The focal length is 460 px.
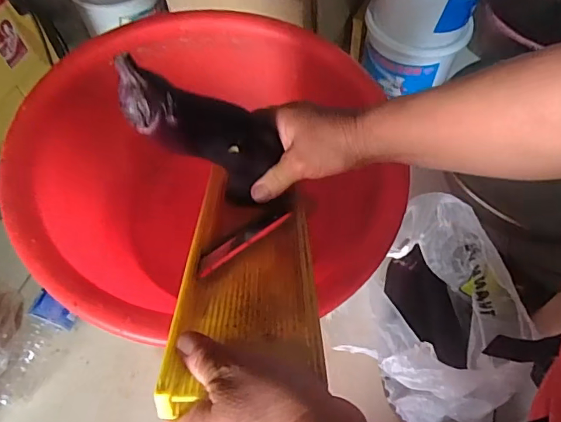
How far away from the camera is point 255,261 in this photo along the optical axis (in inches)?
14.55

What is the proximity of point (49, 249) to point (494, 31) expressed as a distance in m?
0.895

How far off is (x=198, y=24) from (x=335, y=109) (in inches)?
8.68

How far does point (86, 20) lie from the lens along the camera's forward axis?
95.6 centimetres

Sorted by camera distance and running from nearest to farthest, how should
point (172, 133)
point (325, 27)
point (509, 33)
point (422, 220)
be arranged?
point (172, 133), point (422, 220), point (509, 33), point (325, 27)

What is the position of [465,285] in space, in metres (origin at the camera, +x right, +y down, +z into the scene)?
(0.262, 0.105, 0.641)

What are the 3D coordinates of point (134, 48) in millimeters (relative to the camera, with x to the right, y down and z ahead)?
(-159, -176, 500)

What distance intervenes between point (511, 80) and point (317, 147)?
0.150 m

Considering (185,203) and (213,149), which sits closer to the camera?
(213,149)

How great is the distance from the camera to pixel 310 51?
508mm

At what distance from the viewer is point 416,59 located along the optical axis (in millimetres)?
818

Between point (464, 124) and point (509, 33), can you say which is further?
point (509, 33)

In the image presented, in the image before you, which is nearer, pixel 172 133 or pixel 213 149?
pixel 172 133

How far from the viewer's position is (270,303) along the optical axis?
326 mm

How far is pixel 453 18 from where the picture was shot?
0.745 metres

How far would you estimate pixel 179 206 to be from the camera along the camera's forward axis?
21.55 inches

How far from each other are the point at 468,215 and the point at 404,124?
29.7 cm

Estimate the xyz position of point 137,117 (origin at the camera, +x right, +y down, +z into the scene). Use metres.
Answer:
(-0.099, -0.065, 0.318)

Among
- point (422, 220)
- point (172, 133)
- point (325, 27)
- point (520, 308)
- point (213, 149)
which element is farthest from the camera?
point (325, 27)

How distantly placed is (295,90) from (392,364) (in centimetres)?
32.6

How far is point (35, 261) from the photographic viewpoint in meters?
0.358

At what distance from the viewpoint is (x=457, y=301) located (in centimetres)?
71.8

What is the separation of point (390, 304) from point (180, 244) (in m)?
0.326
